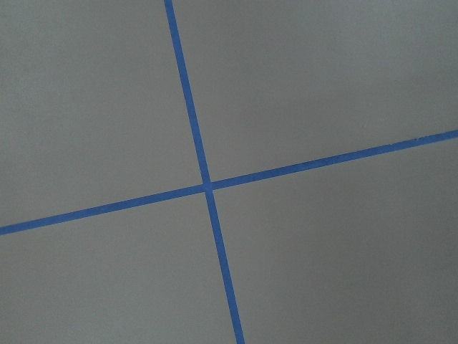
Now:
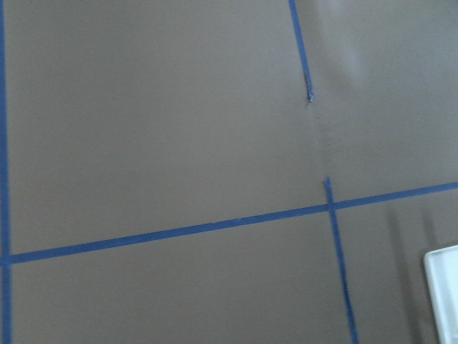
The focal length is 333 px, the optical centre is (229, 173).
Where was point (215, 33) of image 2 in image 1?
out of view
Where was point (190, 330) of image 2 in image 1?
[378, 246]
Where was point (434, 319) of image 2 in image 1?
out of view
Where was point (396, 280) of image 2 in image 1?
out of view
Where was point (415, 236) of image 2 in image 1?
out of view
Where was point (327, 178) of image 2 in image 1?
out of view
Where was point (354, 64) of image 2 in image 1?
out of view
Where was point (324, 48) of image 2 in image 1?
out of view
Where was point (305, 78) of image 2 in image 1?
out of view
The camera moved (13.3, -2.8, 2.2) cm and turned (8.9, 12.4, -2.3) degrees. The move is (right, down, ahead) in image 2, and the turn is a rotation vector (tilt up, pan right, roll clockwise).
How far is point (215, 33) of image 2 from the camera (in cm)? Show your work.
Match in image 1: out of view, so can't triangulate
Estimated depth ≈ 47.4 cm
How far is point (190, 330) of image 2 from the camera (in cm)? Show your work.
Match in image 1: (378, 246)
Lens distortion: small
With the camera's turn undone = (378, 246) rotated by (-8.9, -12.4, 2.3) degrees = (299, 300)
Shift in x = 299 − 190 = 109 px
Pixels from centre = 299 − 229 = 70 px
Depth = (focal length × move right − pixels from centre × move ahead) ÷ shift = (333 × 13.3 − 70 × 2.2) ÷ 109 = (4428.9 − 154) ÷ 109 = 4274.9 ÷ 109 = 39.2 cm
